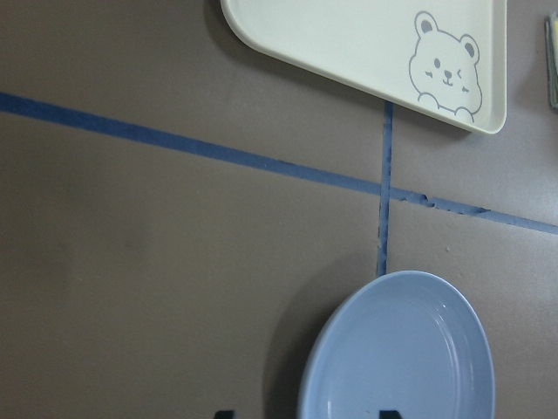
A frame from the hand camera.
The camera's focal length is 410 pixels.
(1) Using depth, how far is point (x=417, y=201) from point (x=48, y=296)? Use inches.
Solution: 11.3in
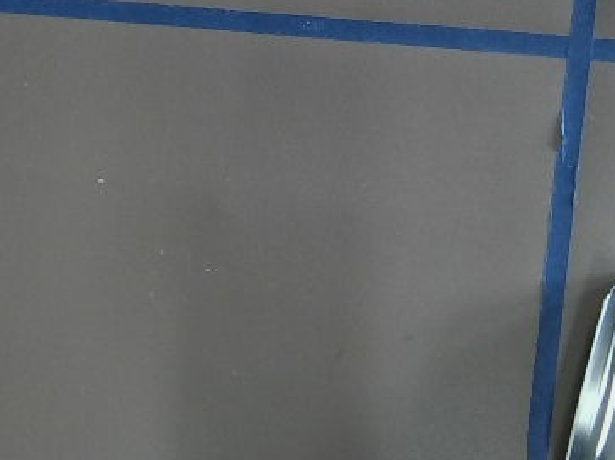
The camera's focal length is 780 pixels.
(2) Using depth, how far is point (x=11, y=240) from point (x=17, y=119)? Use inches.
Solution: 2.3in
